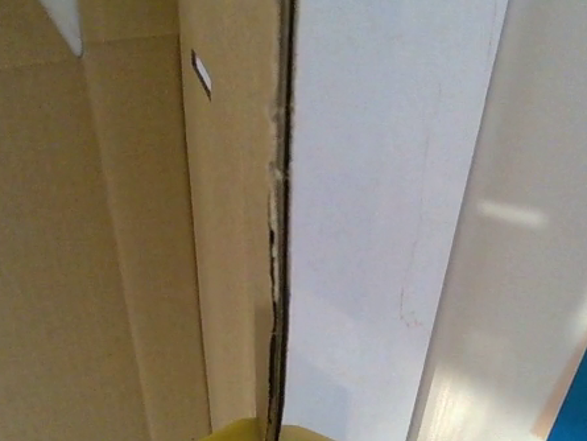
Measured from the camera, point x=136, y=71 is 20.7 cm away.
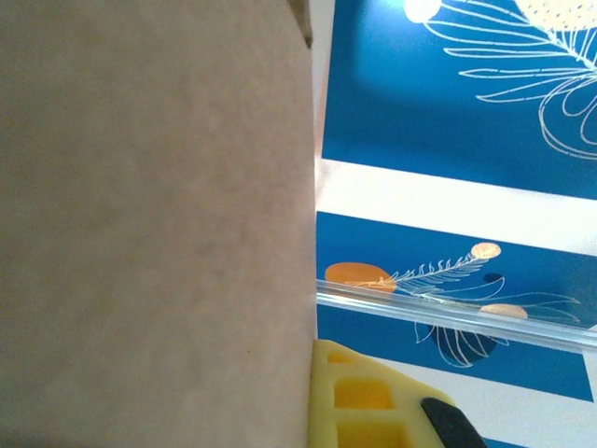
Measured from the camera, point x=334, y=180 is 58.8 cm away.
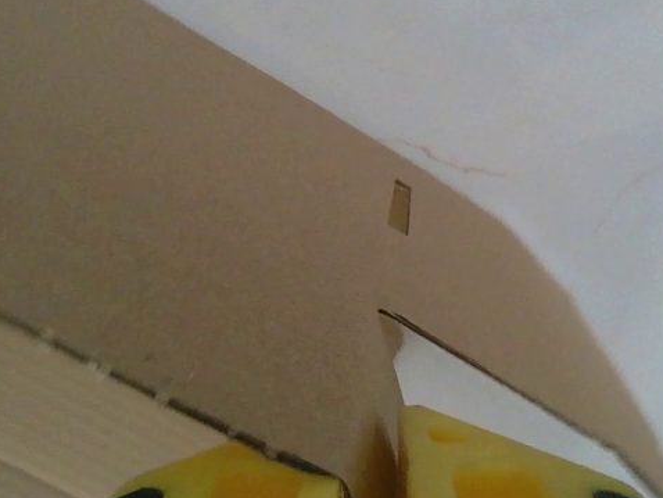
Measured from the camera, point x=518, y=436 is 29.0 cm away.
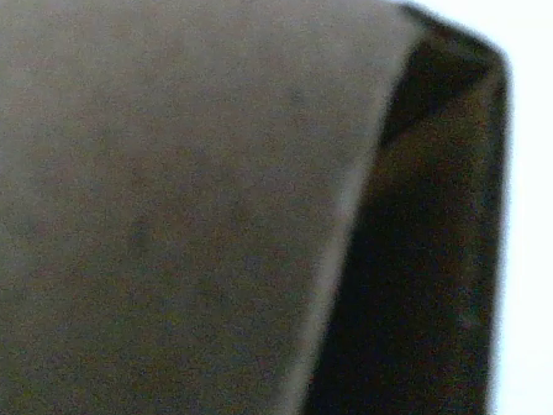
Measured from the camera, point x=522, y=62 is 25.8 cm away.
